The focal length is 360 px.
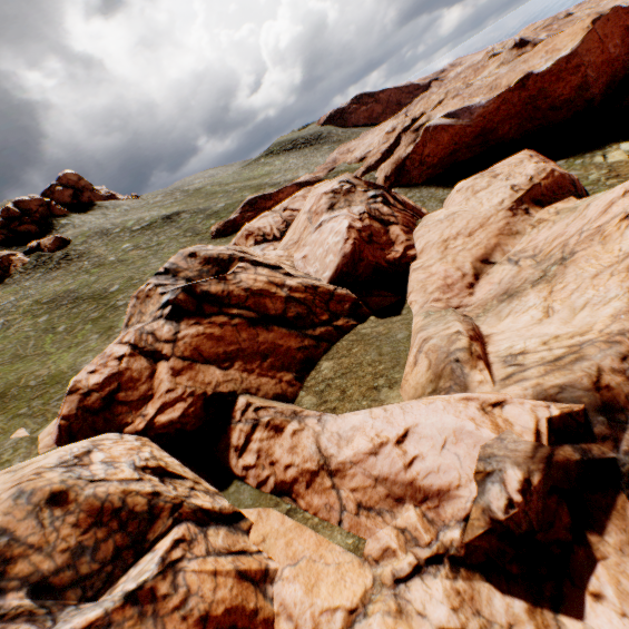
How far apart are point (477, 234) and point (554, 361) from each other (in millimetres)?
12700

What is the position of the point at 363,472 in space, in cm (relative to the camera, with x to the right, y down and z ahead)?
(182, 580, 1289)

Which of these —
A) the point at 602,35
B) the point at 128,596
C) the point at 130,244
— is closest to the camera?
the point at 128,596

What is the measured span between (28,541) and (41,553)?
1.65 feet

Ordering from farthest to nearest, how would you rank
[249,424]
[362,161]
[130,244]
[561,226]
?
[362,161], [130,244], [561,226], [249,424]

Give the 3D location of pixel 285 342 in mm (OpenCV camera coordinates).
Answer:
(-1574, 1562, 19995)

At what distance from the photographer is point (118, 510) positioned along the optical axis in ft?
36.4

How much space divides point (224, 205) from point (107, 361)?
135 feet

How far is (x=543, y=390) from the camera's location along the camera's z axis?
11747mm

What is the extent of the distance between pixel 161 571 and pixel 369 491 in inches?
263

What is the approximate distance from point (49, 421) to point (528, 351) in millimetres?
26747

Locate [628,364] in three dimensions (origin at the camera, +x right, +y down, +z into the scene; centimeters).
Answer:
(1053, 168, 1142)

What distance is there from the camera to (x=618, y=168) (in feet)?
94.4

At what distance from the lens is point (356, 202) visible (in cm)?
2870

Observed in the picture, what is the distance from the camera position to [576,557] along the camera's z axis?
29.6 ft

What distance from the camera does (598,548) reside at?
29.3 feet

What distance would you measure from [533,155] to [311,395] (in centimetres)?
3130

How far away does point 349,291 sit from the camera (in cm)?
2298

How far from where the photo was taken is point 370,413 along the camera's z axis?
48.3 feet

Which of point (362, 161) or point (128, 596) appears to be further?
point (362, 161)

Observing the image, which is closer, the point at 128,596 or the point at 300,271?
the point at 128,596

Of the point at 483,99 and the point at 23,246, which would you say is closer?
the point at 483,99

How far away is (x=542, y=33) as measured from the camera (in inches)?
2294
